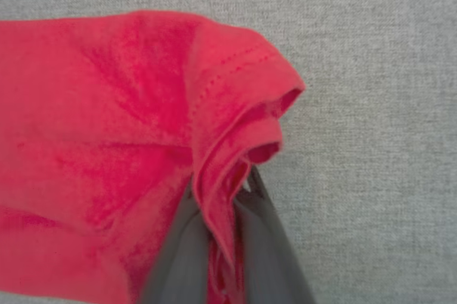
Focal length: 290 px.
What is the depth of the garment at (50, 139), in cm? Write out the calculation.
Physical span ≈ 13.9 cm
Edges: (19, 293), (76, 18)
Span in the image = √((76 − 19)² + (293 − 18)²) = 281 px
Depth = focal length × physical span ÷ span in the image = 290 × 13.9 ÷ 281 = 14.3 cm
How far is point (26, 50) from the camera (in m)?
0.142
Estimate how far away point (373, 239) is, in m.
0.122
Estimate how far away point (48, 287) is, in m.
0.141
